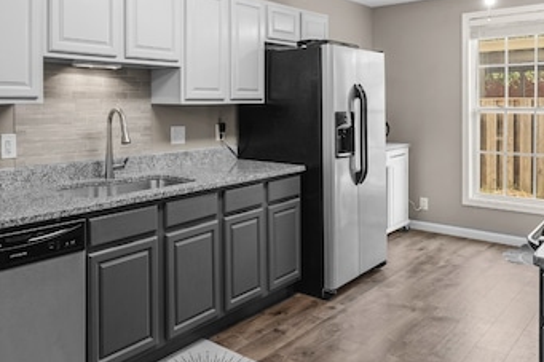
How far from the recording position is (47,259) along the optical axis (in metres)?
2.10

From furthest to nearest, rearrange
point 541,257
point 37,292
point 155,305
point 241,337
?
point 241,337
point 155,305
point 37,292
point 541,257

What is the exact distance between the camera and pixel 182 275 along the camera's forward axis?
2.84 m

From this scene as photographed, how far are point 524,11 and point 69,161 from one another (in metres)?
4.40

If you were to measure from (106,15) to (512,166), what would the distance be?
4.33m

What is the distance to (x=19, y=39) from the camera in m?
2.25

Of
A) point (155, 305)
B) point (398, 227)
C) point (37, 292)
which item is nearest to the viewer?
point (37, 292)

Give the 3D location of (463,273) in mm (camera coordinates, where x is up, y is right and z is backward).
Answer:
(-714, 1501, -4490)

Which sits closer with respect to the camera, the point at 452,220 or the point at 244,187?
the point at 244,187

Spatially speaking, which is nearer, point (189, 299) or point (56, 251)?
point (56, 251)

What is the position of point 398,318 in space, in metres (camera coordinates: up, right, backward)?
(-0.86, 0.78, -3.56)

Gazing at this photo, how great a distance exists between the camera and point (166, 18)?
299 centimetres

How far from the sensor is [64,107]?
2.85 metres

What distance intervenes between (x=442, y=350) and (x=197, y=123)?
2102mm

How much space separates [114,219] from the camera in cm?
238

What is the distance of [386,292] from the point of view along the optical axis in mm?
3997

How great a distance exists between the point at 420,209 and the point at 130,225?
404cm

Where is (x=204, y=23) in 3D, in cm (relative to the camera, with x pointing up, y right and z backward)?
(105, -44, -328)

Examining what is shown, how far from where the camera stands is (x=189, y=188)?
280cm

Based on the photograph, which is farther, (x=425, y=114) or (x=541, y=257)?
(x=425, y=114)

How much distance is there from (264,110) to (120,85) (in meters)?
1.20

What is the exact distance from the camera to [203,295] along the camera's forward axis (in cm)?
299

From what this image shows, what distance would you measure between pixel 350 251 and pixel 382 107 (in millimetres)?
1170
